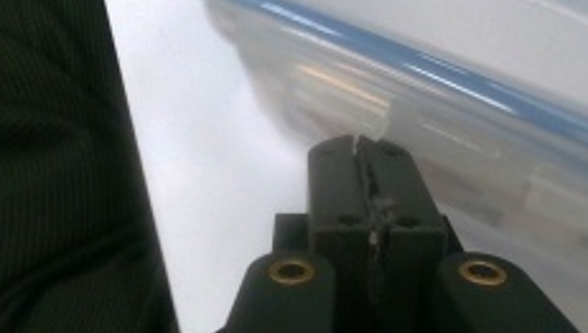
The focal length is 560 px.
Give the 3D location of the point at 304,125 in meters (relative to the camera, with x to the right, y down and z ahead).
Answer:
(0.002, -0.010, 0.132)

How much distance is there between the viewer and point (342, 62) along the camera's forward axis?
0.416 feet

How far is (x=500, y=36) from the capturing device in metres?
0.14

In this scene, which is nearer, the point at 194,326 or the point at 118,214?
the point at 194,326

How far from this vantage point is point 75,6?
24.5 centimetres

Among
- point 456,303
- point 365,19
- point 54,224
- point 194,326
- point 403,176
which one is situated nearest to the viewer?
point 456,303

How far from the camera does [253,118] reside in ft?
0.46

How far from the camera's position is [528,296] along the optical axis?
66 millimetres

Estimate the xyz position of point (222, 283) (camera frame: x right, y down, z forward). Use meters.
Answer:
(-0.016, 0.026, 0.124)

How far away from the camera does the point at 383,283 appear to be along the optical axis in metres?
0.08

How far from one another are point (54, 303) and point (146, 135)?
0.08 m

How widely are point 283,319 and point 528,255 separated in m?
0.07

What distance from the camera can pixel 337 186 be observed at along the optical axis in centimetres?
8.7

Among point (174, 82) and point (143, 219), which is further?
point (143, 219)

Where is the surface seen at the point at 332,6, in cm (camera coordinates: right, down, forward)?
(1.1, -4.4, 15.2)

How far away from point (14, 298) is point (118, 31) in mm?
97

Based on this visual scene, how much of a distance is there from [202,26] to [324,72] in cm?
4.9

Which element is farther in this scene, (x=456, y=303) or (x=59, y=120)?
(x=59, y=120)

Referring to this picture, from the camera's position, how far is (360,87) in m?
0.13

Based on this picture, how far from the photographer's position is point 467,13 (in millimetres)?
144

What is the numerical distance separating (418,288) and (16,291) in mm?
158

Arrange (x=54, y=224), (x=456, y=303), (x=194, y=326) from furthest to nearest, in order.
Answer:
(x=54, y=224) > (x=194, y=326) > (x=456, y=303)
